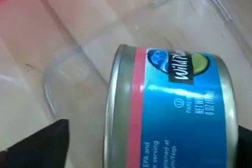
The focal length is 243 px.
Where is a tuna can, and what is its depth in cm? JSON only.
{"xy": [172, 133], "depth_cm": 8.0}
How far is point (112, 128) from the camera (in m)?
0.08
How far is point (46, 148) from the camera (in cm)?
8.1
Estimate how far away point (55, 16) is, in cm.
19.3
